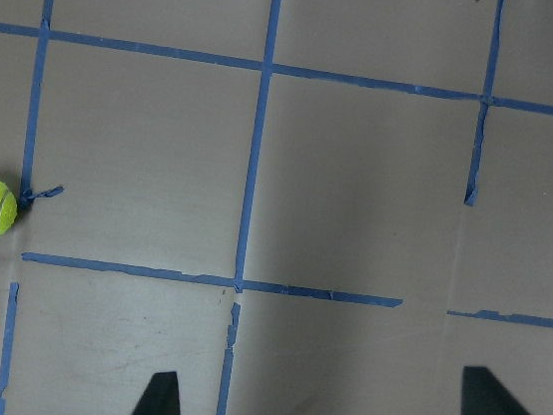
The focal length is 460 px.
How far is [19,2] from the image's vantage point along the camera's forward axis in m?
0.495

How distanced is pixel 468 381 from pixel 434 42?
452 mm

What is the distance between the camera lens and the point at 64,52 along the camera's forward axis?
0.498 m

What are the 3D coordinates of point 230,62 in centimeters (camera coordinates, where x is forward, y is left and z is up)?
(50.2, 5.0, 15.7)

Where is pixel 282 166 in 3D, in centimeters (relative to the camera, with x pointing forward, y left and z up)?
(50.8, -0.7, 4.6)

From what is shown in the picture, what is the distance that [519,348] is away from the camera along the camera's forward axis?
0.522m

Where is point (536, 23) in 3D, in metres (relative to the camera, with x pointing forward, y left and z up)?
(0.510, -0.289, 0.205)

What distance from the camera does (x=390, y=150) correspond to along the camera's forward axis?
511mm

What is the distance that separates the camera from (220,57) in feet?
1.647

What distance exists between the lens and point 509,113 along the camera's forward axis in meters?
0.512

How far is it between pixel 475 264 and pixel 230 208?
283mm

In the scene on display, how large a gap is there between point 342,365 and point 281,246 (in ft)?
0.497

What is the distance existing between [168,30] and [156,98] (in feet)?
0.242

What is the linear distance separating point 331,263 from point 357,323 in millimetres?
74

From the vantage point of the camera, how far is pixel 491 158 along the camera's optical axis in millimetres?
514

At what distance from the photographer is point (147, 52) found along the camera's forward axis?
1.640ft

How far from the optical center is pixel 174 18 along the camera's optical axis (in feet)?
1.639

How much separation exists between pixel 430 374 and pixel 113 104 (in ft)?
1.520
